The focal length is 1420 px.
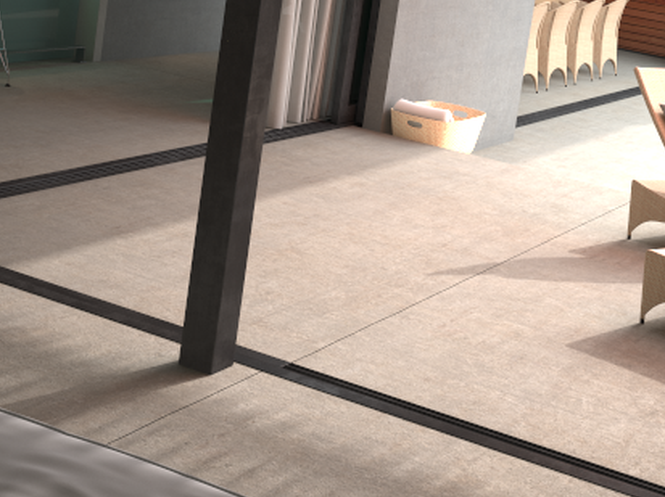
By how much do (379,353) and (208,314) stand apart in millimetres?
727

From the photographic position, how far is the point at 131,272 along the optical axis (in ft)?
17.8

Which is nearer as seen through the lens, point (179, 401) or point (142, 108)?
point (179, 401)

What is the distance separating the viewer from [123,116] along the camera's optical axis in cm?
799

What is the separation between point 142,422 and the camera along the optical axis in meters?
4.11

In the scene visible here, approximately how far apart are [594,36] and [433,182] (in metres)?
7.23

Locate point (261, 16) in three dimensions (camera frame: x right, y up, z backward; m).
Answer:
(-0.21, 0.69, -4.21)

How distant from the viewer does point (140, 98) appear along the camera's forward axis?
8542 mm

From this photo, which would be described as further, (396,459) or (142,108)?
(142,108)

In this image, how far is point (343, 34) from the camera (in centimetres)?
844

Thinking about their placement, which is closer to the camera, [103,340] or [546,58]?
[103,340]

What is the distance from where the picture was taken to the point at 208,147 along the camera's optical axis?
14.3ft

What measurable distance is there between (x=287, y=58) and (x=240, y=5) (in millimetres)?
3910

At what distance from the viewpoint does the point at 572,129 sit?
447 inches

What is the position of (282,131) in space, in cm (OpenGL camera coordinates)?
(-29, 67, -819)

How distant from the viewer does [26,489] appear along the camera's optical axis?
2.75 meters

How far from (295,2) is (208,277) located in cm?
390

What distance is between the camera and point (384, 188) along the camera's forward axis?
285 inches

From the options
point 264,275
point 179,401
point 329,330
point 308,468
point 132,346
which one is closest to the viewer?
point 308,468

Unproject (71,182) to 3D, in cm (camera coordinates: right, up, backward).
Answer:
(-117, 30, -653)

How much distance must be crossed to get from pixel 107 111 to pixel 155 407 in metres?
4.10

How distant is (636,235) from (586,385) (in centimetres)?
225

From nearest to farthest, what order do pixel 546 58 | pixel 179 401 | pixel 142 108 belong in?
pixel 179 401
pixel 142 108
pixel 546 58
